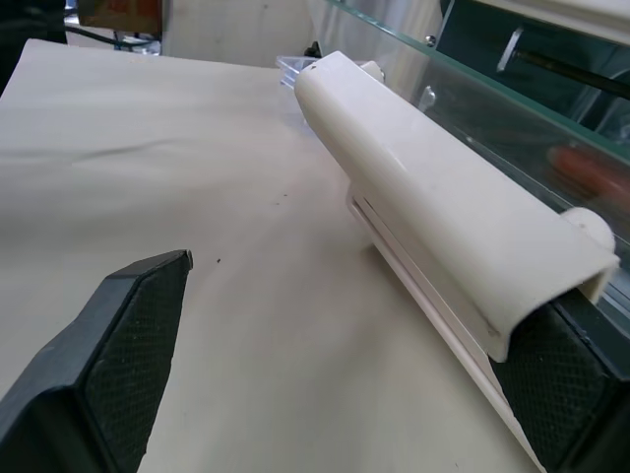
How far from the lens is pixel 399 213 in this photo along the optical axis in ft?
0.30

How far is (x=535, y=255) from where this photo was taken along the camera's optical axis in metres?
0.07

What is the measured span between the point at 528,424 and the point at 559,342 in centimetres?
1.9

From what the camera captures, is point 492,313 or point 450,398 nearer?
point 492,313

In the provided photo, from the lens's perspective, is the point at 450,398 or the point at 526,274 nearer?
the point at 526,274

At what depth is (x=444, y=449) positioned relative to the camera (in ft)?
0.58

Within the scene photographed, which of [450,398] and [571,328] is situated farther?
[450,398]

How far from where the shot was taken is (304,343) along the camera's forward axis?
0.680ft

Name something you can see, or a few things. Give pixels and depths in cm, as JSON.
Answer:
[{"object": "handle", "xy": [433, 197], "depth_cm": 8.3}]

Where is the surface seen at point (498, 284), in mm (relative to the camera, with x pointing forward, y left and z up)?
(70, -34, -9)

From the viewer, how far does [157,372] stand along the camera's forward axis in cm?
7.6

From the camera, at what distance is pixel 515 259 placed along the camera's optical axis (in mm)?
70

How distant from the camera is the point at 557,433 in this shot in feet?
0.21

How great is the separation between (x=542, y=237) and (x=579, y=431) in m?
0.03

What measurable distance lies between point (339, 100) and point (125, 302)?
3.11 inches

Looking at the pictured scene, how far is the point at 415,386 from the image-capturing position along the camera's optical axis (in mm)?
198

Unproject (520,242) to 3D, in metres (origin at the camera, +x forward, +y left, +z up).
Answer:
(0.071, -0.039, -0.001)

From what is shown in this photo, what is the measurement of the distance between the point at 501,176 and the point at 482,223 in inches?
0.52
